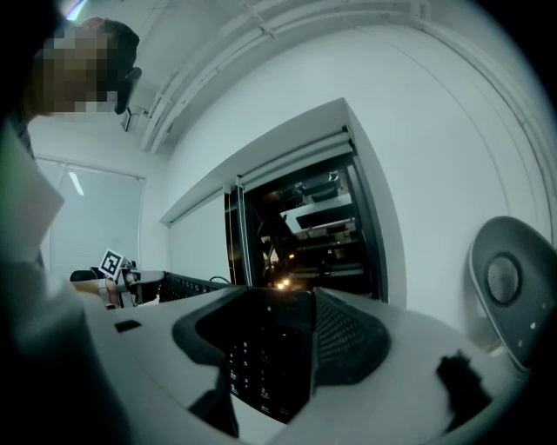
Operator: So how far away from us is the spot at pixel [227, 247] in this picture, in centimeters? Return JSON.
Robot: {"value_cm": 82.9}
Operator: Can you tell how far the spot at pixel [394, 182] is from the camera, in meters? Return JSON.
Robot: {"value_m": 0.295}
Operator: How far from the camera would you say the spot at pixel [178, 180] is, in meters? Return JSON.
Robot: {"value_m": 1.081}
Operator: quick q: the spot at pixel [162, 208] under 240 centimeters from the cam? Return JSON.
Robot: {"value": true}
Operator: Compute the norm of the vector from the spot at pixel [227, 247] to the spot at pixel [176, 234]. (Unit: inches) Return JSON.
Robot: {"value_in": 40.1}
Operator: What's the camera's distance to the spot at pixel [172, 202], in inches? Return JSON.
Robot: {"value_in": 43.0}
